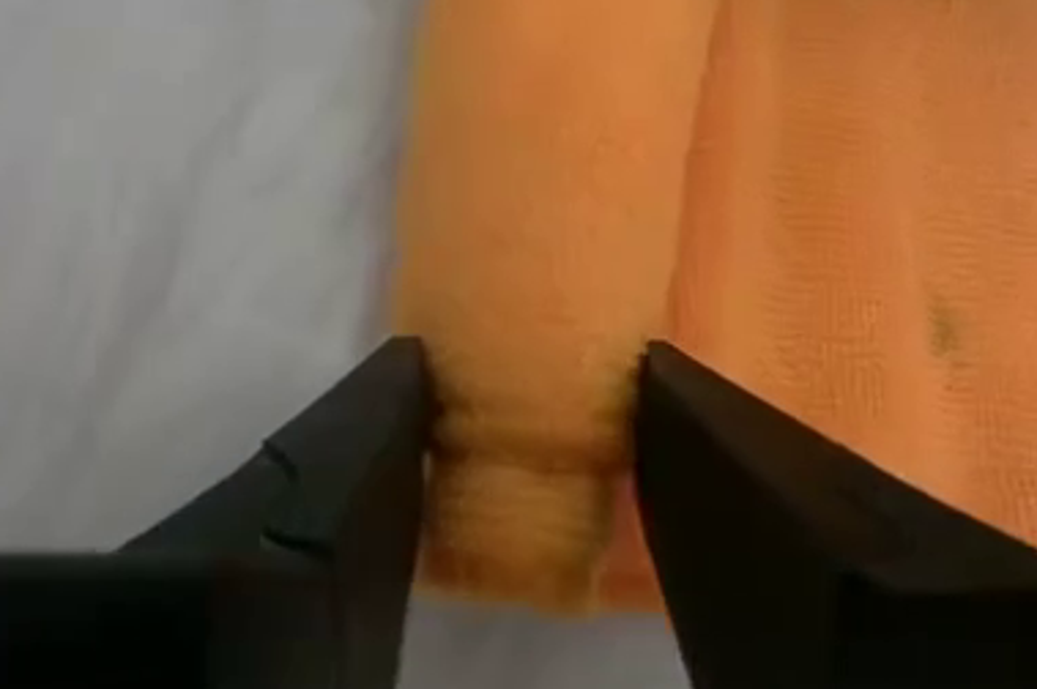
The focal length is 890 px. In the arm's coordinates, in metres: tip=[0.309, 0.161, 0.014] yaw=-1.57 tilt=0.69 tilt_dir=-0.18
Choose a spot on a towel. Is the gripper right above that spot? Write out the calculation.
Towel: at (928, 184)
Going straight down, the gripper lands at: (537, 367)
Error right in the image ≈ 0.069 m
Error up in the image ≈ 0.033 m
Image right, in the arm's axes = (cos(yaw), sin(yaw)) = (cos(-1.57), sin(-1.57)) = (0.001, -1.000)
Image up, in the arm's axes = (-sin(yaw), cos(yaw)) = (1.000, 0.001)
Move = error right × image right + error up × image up = 0.069 × (0.001, -1.000) + 0.033 × (1.000, 0.001) = (0.033, -0.069) m
Goal = tip + move = (0.309, 0.161) + (0.033, -0.069) = (0.342, 0.092) m
Distance to move = √(0.033² + (-0.069)²) = 0.076 m
Lined up (within 0.02 m)? 0.076 ≥ 0.02, so no
